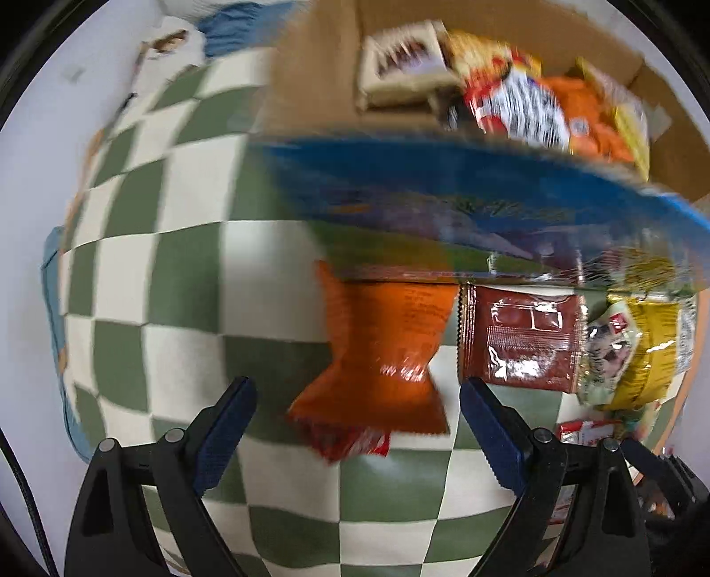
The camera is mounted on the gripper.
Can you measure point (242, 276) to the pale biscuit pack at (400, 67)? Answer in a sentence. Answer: The vector from point (242, 276) to the pale biscuit pack at (400, 67) has a length of 175mm.
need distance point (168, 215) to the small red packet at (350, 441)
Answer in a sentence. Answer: The segment joining point (168, 215) and the small red packet at (350, 441) has a length of 201mm.
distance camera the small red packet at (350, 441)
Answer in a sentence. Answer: Measured from the camera, the small red packet at (350, 441) is 128mm away.
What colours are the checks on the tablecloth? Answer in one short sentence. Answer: The checks are green and white.
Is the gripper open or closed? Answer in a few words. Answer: It is open.
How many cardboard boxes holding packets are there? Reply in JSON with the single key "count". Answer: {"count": 1}
